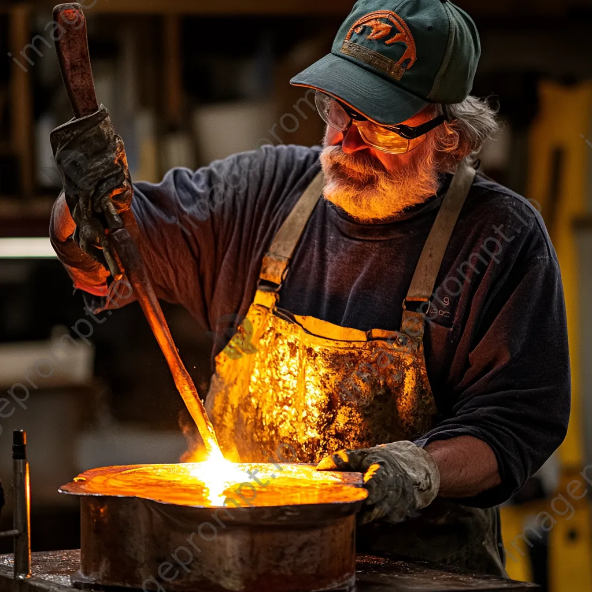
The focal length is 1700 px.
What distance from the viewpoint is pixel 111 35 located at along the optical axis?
9263 mm

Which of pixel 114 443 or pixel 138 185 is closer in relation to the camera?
pixel 138 185

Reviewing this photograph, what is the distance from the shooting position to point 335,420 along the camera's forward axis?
454 cm

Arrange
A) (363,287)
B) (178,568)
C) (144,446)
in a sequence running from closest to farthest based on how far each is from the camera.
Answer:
(178,568)
(363,287)
(144,446)

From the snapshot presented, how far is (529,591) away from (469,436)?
2.06 feet

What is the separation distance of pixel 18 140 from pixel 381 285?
15.6ft

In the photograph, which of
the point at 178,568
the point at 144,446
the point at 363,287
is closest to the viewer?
the point at 178,568

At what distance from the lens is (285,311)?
186 inches

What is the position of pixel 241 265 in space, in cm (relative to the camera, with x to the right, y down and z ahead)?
(-16, -9, 501)

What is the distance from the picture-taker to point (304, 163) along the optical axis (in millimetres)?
5178

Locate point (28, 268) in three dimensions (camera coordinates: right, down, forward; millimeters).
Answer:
(-1573, -161, 9992)

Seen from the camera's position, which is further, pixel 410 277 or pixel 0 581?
pixel 410 277

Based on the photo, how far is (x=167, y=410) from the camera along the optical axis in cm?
516

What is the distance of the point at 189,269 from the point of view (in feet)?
16.6

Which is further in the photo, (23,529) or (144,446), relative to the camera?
(144,446)

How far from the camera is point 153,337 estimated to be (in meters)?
9.02

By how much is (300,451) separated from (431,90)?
1024 millimetres

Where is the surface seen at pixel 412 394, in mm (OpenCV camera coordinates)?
(306, 259, 4467)

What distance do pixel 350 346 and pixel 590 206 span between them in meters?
4.53

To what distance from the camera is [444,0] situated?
462 cm

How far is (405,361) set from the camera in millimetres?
4453

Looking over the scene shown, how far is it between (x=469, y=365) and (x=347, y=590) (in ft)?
3.60

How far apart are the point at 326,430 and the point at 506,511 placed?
4.07 m
